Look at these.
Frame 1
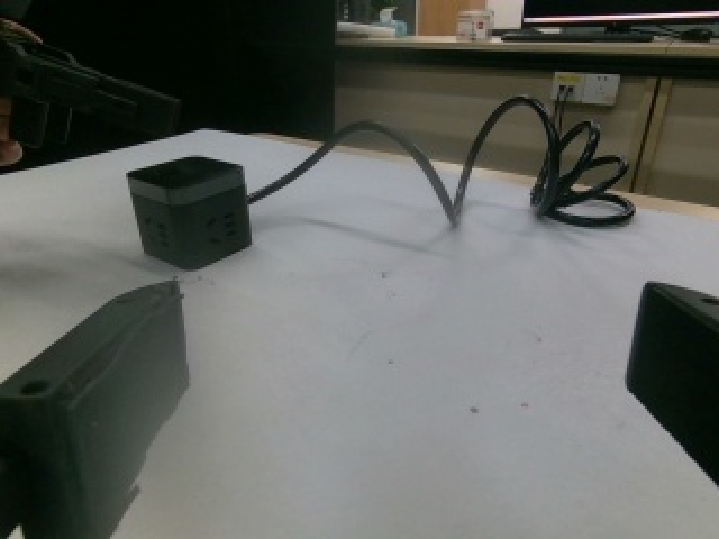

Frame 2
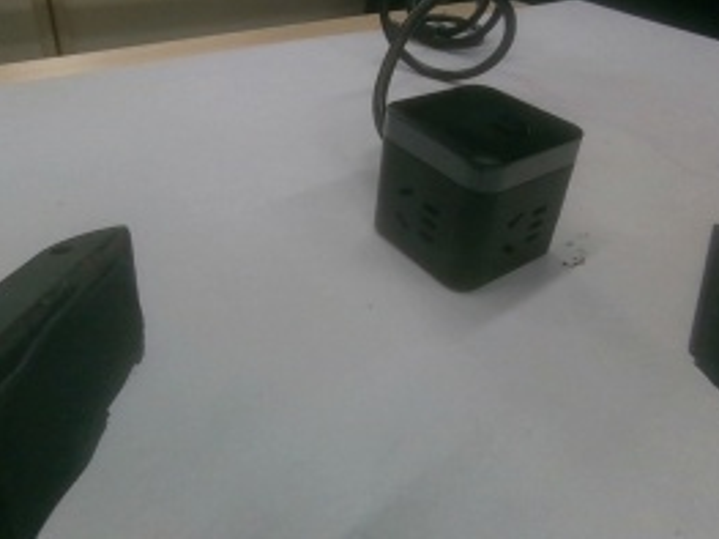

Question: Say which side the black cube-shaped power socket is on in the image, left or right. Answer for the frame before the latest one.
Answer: left

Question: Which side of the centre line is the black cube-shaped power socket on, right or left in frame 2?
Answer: right

